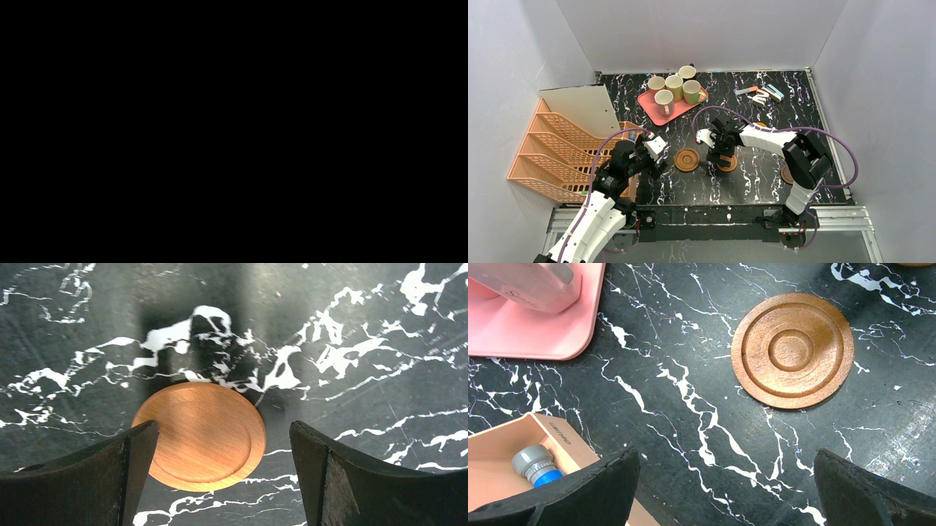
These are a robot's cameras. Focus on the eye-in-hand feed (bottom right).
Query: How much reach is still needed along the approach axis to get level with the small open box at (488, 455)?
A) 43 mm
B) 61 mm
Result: B)
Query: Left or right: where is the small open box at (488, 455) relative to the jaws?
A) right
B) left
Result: B)
